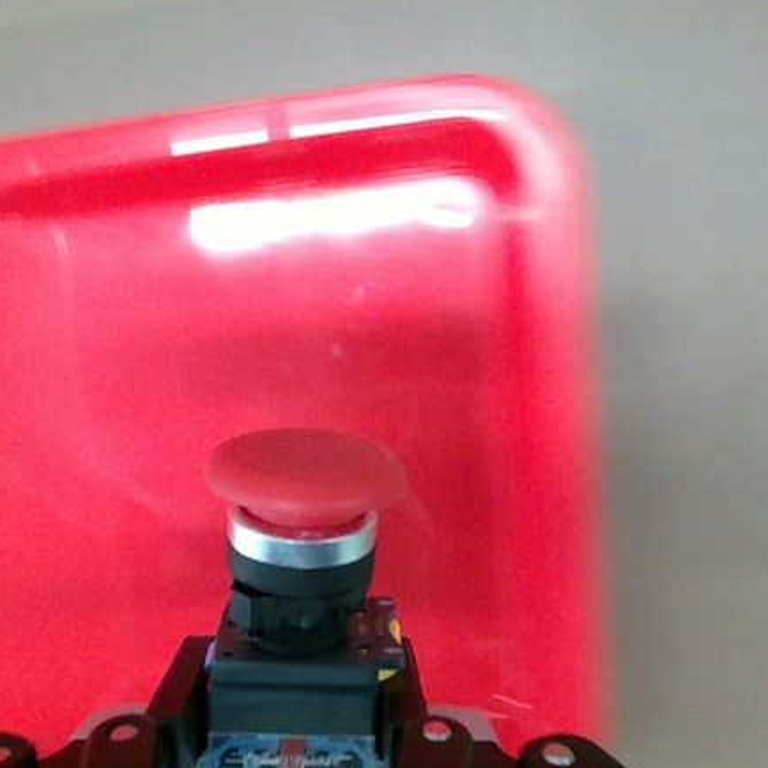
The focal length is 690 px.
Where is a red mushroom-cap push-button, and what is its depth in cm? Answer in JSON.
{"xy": [296, 482], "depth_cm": 13.7}
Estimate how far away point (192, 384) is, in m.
0.259
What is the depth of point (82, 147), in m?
0.213
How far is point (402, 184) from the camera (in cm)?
23.8
